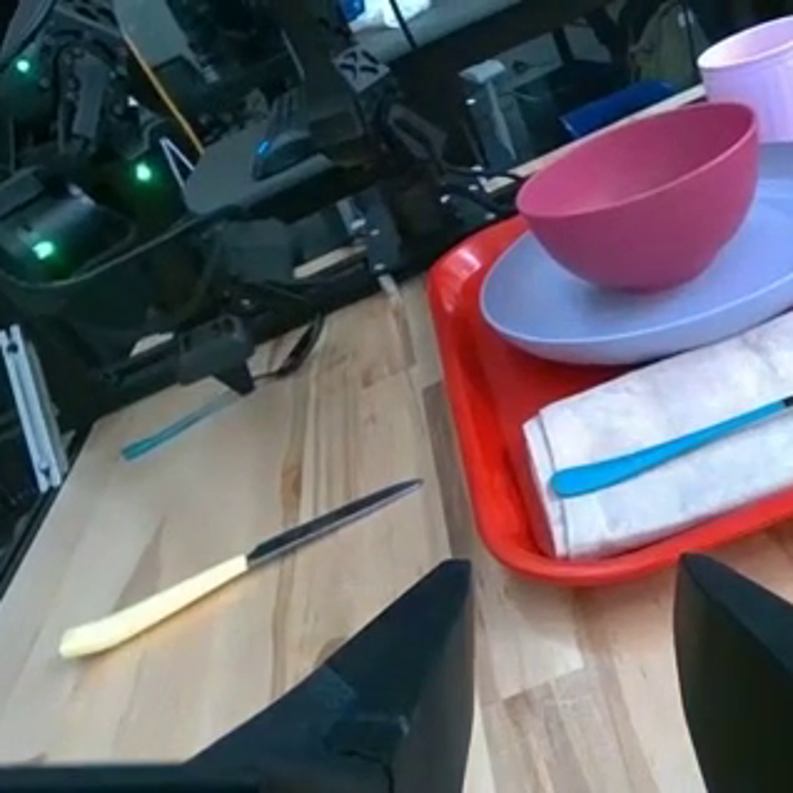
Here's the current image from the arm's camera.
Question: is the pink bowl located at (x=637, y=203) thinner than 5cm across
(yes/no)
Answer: No.

